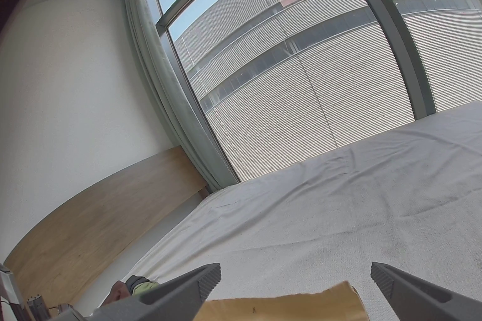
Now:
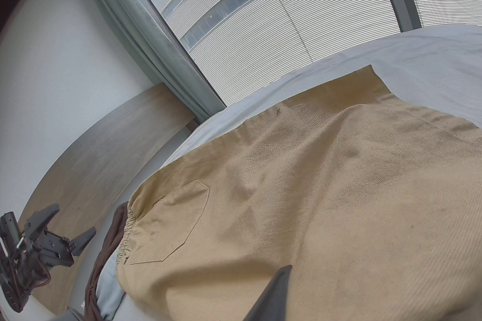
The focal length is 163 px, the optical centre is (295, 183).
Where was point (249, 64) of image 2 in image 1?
[262, 143]
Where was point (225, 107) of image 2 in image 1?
[237, 182]
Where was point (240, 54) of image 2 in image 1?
[255, 132]
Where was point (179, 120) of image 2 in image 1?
[190, 187]
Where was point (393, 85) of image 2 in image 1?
hidden
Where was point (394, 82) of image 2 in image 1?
hidden
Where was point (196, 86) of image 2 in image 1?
[210, 157]
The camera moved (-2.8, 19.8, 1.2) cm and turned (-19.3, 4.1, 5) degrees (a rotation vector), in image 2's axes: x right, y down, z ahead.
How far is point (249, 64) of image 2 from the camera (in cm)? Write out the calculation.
In image 1: (262, 143)
Lens distortion: too large to triangulate
Estimated depth ≈ 90.8 cm
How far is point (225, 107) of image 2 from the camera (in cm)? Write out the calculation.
In image 1: (237, 182)
Lens distortion: too large to triangulate
Estimated depth ≈ 108.3 cm
